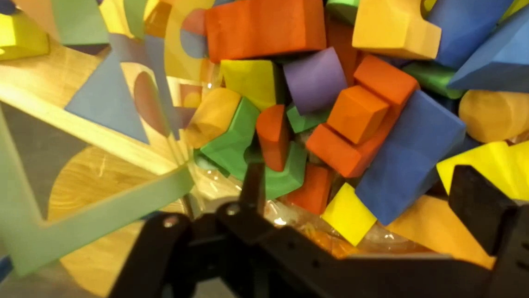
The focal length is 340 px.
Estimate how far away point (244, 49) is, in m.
0.223
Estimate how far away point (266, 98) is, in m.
0.249
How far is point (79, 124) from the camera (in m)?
0.336
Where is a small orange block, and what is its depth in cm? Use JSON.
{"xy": [358, 110], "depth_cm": 20.7}
